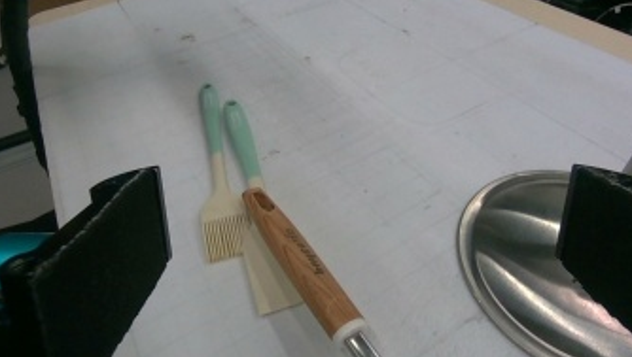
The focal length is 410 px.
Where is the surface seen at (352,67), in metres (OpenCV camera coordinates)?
(0.037, -0.113, 0.412)

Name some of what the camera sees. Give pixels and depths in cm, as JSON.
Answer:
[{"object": "handle", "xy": [299, 263], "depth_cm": 22.9}, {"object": "mint-handled brush", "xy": [218, 178], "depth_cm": 31.0}, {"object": "mint-handled spatula", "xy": [243, 150], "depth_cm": 33.0}]

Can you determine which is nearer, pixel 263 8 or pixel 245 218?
pixel 245 218

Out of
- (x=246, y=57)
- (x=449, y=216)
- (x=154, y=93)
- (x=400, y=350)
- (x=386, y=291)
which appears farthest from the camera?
(x=246, y=57)

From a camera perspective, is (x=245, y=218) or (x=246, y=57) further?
(x=246, y=57)

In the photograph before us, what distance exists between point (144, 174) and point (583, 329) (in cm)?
23.1

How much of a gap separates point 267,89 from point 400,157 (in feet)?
0.503

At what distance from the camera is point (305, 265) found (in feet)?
0.746

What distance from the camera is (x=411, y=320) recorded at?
23.0 centimetres

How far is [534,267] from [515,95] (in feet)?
0.596

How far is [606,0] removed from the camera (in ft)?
4.677

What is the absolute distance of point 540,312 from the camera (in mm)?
223

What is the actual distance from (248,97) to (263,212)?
164 mm

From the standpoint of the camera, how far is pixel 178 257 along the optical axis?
269mm

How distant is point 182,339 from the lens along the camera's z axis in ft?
0.762

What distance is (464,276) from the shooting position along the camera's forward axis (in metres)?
0.246

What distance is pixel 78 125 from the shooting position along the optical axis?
0.376 metres

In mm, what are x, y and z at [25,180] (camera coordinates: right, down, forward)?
(-883, 5, 1245)
